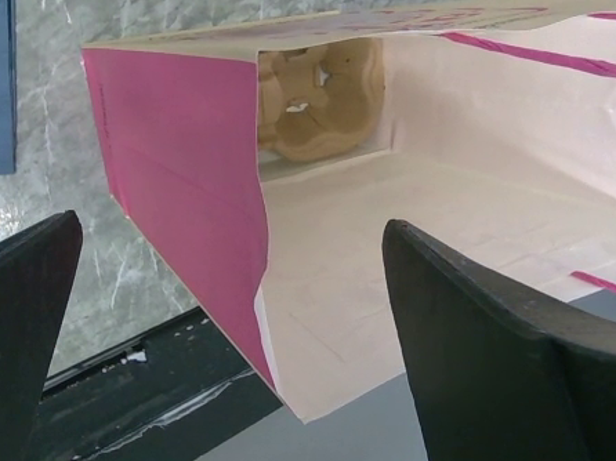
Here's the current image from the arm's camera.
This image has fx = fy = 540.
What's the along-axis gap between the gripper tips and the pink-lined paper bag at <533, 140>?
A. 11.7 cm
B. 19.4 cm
A
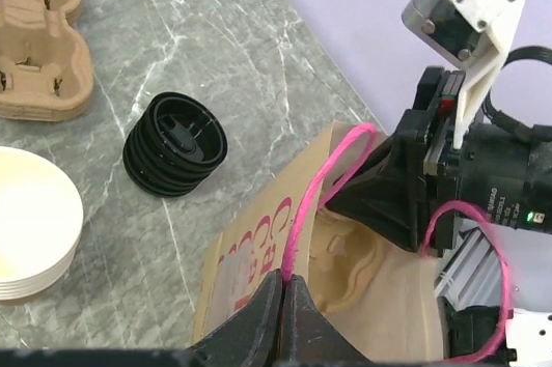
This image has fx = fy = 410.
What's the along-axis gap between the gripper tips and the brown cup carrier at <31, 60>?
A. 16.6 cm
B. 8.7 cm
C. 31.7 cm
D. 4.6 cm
C
